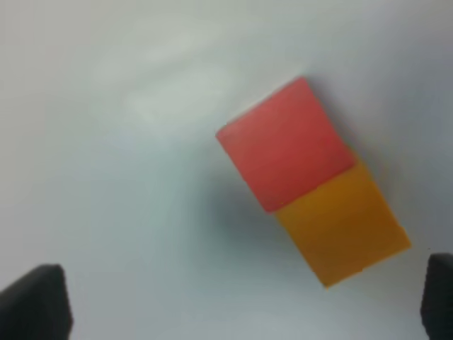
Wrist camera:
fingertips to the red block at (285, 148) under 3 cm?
No.
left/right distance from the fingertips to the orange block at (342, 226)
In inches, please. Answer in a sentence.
Laterally, the orange block at (342, 226) lies away from the gripper tips by 1.7 in right.
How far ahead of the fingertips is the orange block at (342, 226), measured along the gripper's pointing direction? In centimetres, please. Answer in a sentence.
Looking down the gripper's axis, the fingertips are behind the orange block at (342, 226) by 4.9 cm.
